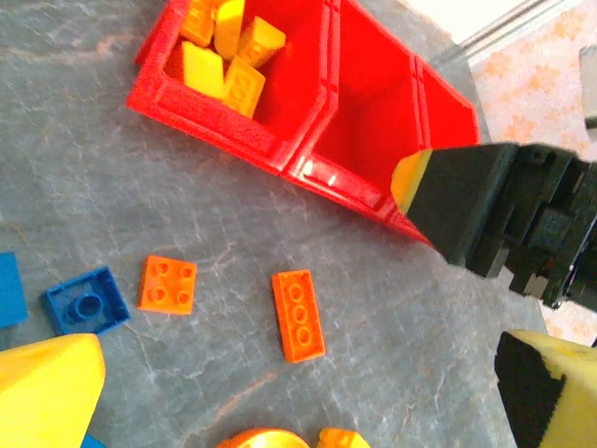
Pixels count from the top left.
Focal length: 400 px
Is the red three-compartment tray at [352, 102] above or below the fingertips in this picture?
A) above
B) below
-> A) above
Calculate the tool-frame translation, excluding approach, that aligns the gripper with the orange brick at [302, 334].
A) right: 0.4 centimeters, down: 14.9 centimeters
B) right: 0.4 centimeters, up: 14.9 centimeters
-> A) right: 0.4 centimeters, down: 14.9 centimeters
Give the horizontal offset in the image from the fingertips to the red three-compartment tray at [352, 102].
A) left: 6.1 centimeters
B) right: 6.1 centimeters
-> B) right: 6.1 centimeters
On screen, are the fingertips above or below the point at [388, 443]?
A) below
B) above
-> B) above
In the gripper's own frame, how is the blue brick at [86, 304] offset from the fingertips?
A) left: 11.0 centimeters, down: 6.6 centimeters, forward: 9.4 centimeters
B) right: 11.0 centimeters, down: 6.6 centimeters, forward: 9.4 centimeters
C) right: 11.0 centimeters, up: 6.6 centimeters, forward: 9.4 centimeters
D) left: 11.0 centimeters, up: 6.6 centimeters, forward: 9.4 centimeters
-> A) left: 11.0 centimeters, down: 6.6 centimeters, forward: 9.4 centimeters
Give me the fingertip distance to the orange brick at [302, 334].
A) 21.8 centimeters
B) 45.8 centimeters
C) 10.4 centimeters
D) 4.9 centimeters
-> A) 21.8 centimeters
